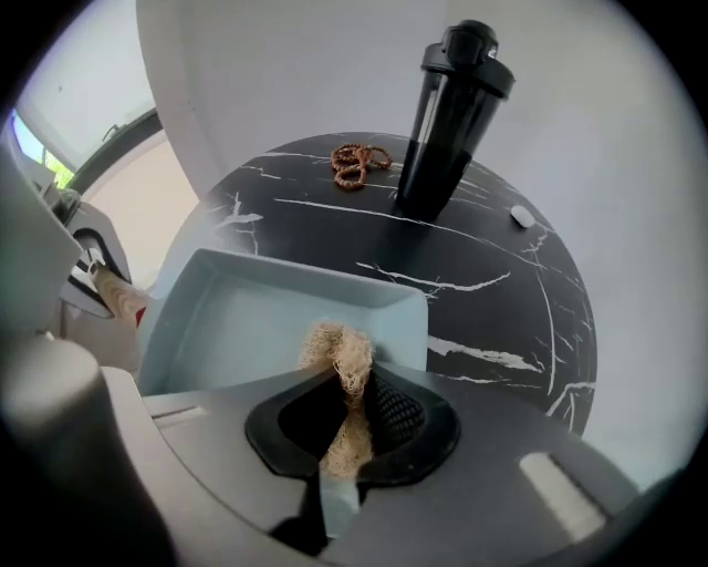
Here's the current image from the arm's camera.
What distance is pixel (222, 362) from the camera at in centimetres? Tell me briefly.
Somewhere near 10.7 centimetres.
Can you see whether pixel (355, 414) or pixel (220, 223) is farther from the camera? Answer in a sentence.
Pixel (220, 223) is the farther one.
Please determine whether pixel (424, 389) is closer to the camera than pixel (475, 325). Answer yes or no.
yes
